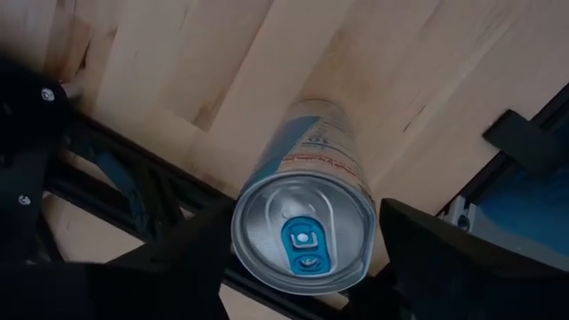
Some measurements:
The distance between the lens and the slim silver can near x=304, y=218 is 10 cm.
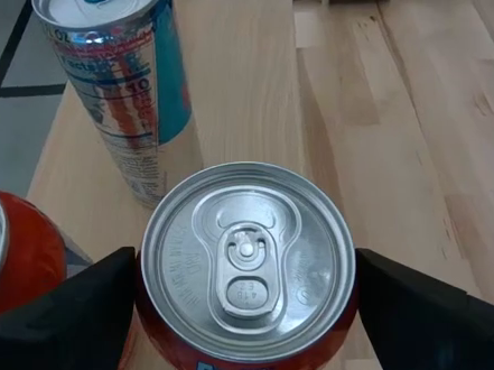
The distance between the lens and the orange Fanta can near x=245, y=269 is 9 cm.
